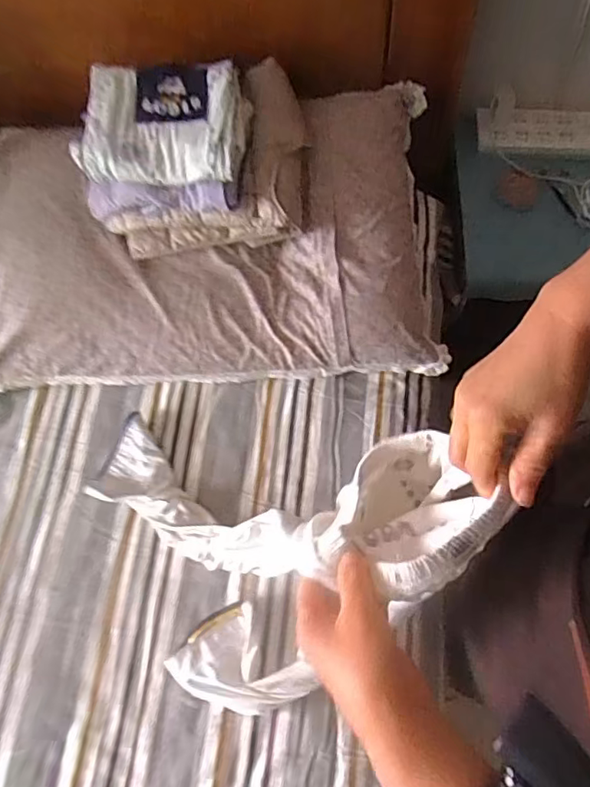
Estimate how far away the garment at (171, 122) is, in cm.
73.6
